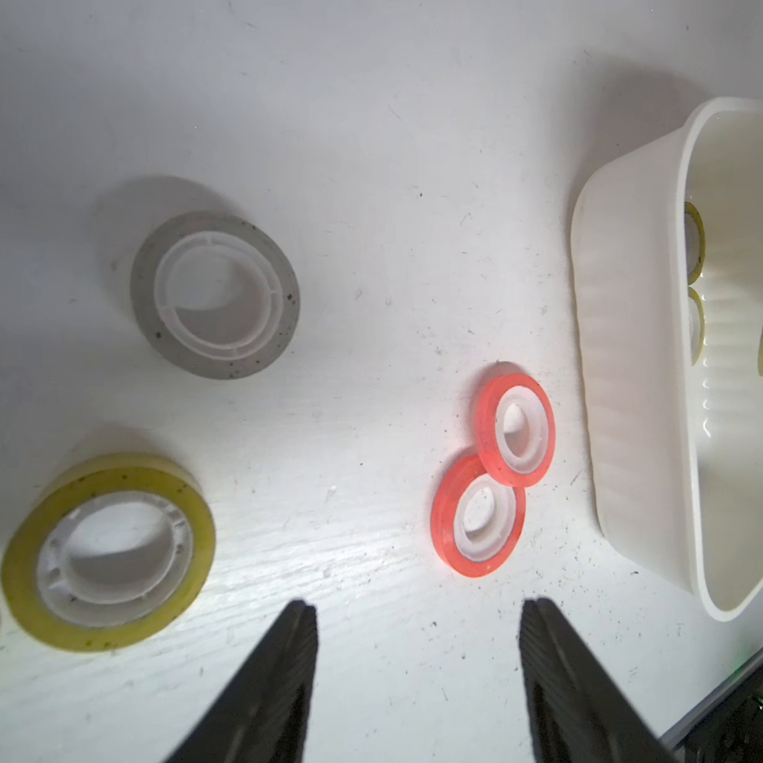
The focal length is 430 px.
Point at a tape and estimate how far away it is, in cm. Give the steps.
Pixel: (92, 599)
Endpoints: (39, 502), (185, 609)
Size in pixels = sqrt((185 - 39)^2 + (609 - 502)^2) = 181 px
Physical size: about 4.7 cm
Depth = focal length * physical size / size in pixels = 430 * 4.7 / 181 = 11.2 cm
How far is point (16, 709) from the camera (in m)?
0.121
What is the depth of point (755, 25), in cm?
34.5
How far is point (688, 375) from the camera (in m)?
0.185
